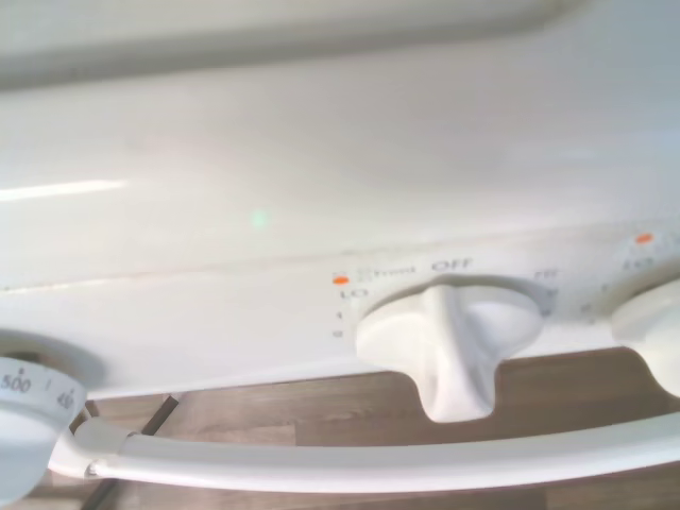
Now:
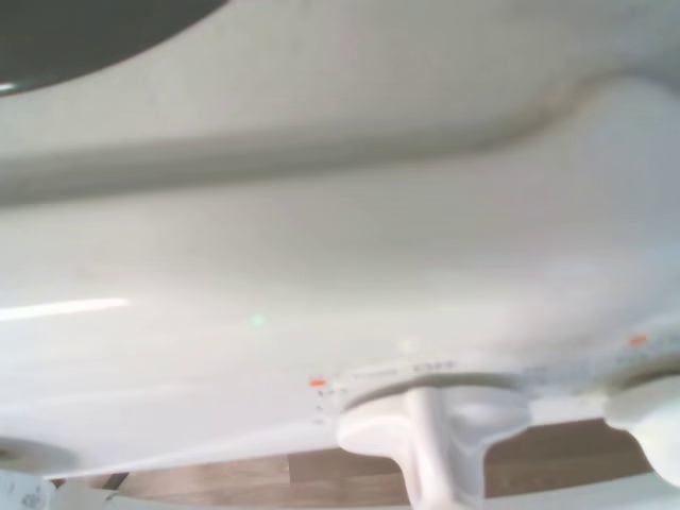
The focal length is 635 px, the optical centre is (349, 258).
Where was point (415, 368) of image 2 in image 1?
[433, 266]
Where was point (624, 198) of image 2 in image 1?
[634, 79]
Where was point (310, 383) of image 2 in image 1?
[333, 280]
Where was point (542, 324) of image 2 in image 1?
[555, 214]
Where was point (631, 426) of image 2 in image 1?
[636, 342]
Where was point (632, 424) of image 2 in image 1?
[637, 340]
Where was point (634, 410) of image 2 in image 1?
[639, 321]
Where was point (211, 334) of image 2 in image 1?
[247, 213]
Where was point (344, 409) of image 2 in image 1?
[364, 315]
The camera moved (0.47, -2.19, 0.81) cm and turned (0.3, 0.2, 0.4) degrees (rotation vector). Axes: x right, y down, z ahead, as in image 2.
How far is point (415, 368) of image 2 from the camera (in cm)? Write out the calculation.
In image 1: (433, 266)
Lens distortion: small
With the camera's turn undone = (433, 266) rotated by (-0.3, -0.2, -0.4) degrees = (431, 269)
Parallax in y = 269 − 368 = -99 px
Pixels from centre = 269 − 258 = 11 px
Depth = (focal length × move down − pixels from centre × move ahead) ÷ parallax = (635 × (-2.19) − 11 × 0.81) ÷ (-99) = (-1390.65 − 8.91) ÷ (-99) = -1399.56 ÷ (-99) = 14.1 cm
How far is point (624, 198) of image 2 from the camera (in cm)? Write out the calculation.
In image 1: (634, 79)
Lens distortion: small
With the camera's turn undone = (634, 79) rotated by (-0.3, -0.2, -0.4) degrees = (630, 81)
Parallax in y = 81 − 198 = -117 px
Pixels from centre = 81 − 258 = -177 px
Depth = (focal length × move down − pixels from centre × move ahead) ÷ parallax = (635 × (-2.19) − (-177) × 0.81) ÷ (-117) = (-1390.65 − (-143.37)) ÷ (-117) = -1247.28 ÷ (-117) = 10.7 cm
